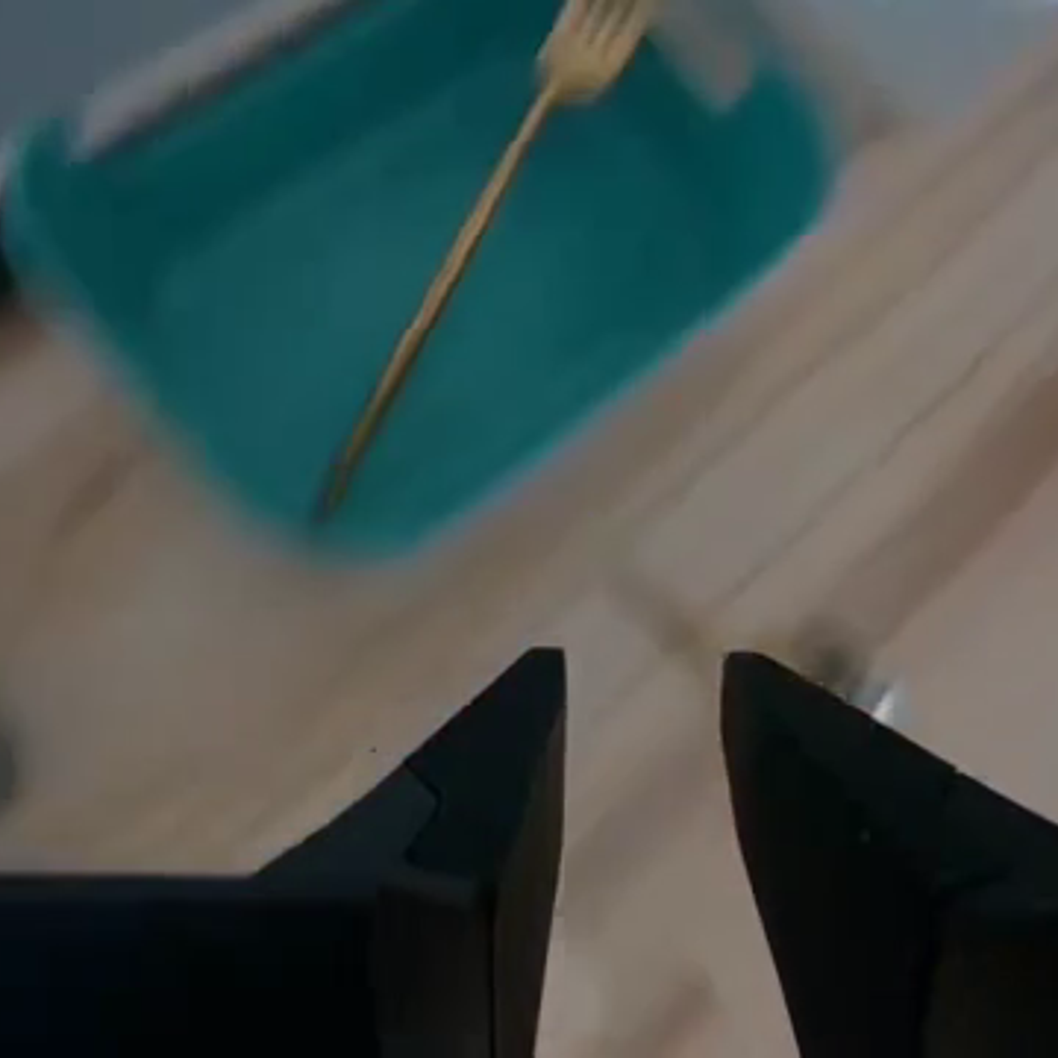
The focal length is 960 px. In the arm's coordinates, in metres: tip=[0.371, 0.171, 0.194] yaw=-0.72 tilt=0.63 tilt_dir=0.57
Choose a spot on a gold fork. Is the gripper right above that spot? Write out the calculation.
Gold fork: pixel (568, 60)
Spot straight below the gripper: (481, 757)
Error right in the image ≈ 0.015 m
Error up in the image ≈ 0.201 m
Image right, in the arm's axes = (cos(yaw), sin(yaw)) = (cos(-0.72), sin(-0.72)) = (0.752, -0.659)
Image up, in the arm's axes = (-sin(yaw), cos(yaw)) = (0.659, 0.752)
Move = error right · image right + error up · image up = 0.015 · (0.752, -0.659) + 0.201 · (0.659, 0.752) = (0.144, 0.141) m
Goal = tip + move = (0.371, 0.171) + (0.144, 0.141) = (0.515, 0.312) m
Distance to move = √(0.144² + 0.141²) = 0.202 m
Lined up (within 0.02 m)? 0.202 ≥ 0.02, so no
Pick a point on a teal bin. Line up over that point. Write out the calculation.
Teal bin: pixel (227, 245)
Spot straight below the gripper: (481, 757)
Error right in the image ≈ -0.087 m
Error up in the image ≈ 0.162 m
Image right, in the arm's axes = (cos(yaw), sin(yaw)) = (cos(-0.72), sin(-0.72)) = (0.752, -0.659)
Image up, in the arm's axes = (-sin(yaw), cos(yaw)) = (0.659, 0.752)
Move = error right · image right + error up · image up = -0.087 · (0.752, -0.659) + 0.162 · (0.659, 0.752) = (0.041, 0.179) m
Goal = tip + move = (0.371, 0.171) + (0.041, 0.179) = (0.412, 0.350) m
Distance to move = √(0.041² + 0.179²) = 0.184 m
Lined up before moving (within 0.02 m)? 0.184 ≥ 0.02, so no
